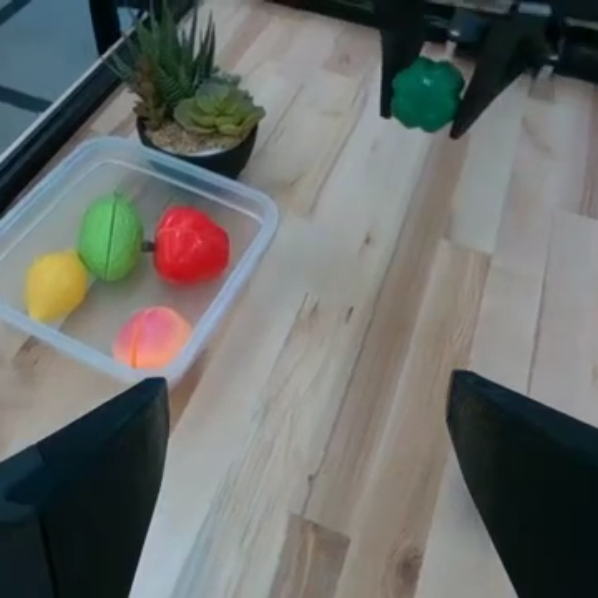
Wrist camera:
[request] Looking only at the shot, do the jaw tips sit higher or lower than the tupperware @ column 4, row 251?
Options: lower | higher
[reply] lower
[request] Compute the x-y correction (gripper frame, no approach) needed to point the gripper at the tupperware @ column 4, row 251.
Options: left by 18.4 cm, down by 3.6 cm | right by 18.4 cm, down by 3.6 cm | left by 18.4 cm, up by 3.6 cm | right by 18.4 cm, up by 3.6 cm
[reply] left by 18.4 cm, down by 3.6 cm
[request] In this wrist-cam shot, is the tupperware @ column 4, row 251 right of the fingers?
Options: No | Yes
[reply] No
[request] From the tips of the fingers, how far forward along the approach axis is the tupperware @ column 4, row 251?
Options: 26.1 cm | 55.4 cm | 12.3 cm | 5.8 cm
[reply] 26.1 cm
